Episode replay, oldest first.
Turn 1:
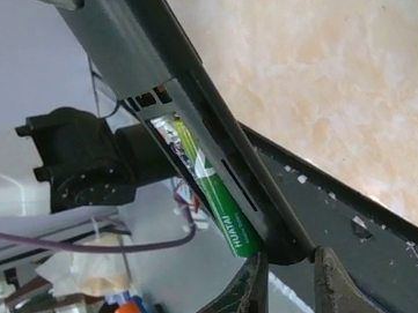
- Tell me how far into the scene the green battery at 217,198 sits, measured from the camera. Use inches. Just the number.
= 5.2
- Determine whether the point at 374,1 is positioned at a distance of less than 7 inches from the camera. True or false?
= false
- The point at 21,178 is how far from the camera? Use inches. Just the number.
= 17.3
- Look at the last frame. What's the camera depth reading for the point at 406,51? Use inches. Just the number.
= 10.0
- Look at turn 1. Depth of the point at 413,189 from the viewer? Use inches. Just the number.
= 10.8
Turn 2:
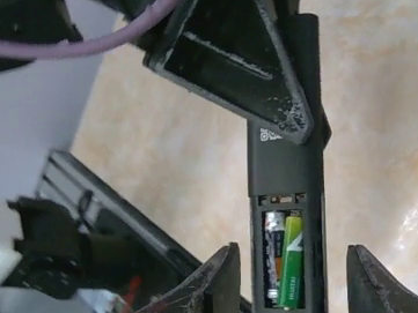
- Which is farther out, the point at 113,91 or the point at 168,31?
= point at 113,91
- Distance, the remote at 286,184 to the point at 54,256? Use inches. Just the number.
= 13.1
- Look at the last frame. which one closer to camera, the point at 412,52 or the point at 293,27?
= point at 293,27
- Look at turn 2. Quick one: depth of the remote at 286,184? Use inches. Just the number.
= 9.3
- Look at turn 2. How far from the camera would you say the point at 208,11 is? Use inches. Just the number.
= 10.0
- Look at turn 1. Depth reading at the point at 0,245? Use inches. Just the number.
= 32.6
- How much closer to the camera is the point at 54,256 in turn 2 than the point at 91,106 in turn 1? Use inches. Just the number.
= 12.4
